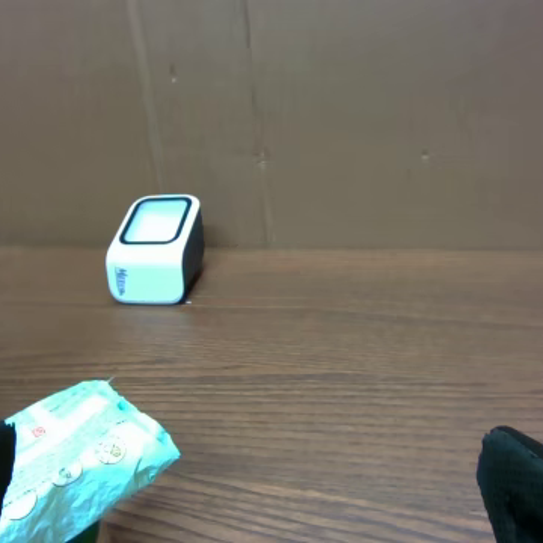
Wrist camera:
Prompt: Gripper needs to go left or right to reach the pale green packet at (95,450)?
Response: Left, no doubt.

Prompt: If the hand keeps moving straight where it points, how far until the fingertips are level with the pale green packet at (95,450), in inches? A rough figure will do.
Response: Estimated 3 inches.

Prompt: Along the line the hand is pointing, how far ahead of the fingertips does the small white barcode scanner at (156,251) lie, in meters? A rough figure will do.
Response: Close to 0.41 meters.

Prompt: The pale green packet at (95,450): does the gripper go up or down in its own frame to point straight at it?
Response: For pointing at the pale green packet at (95,450), the required vertical shift in the end effector's frame is down.

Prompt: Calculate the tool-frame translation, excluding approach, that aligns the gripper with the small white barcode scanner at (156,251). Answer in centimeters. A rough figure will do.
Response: Move the gripper 10 centimeters to the left and 13 centimeters down.

